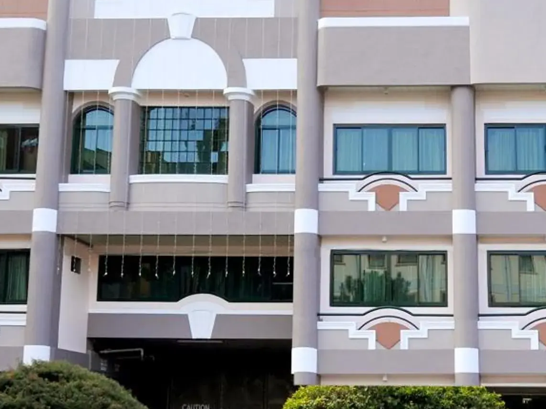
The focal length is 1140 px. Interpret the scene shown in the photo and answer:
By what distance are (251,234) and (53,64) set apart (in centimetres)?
654

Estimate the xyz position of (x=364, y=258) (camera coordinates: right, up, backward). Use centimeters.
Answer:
(220, -130, -2751)

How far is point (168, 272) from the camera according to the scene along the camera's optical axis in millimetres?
29141

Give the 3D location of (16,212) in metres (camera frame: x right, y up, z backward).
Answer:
(-6.16, -0.19, -28.23)

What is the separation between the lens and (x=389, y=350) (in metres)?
26.5

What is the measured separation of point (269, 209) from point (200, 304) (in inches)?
120

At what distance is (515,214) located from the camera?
87.9 feet

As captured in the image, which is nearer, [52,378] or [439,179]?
[52,378]

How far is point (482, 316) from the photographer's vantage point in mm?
26508

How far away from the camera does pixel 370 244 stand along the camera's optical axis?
27460 mm

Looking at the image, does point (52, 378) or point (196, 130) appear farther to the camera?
point (196, 130)

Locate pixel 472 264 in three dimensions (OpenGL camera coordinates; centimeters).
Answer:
(467, -141, -2651)

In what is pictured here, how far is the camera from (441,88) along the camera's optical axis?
2748 centimetres

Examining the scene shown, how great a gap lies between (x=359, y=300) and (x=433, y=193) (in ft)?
10.2

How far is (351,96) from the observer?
1105 inches

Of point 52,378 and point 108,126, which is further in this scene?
point 108,126

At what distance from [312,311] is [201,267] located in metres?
3.59

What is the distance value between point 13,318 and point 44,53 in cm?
655

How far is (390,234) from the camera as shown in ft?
88.7

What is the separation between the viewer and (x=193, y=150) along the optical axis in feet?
93.2

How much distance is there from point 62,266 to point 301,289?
19.5 feet
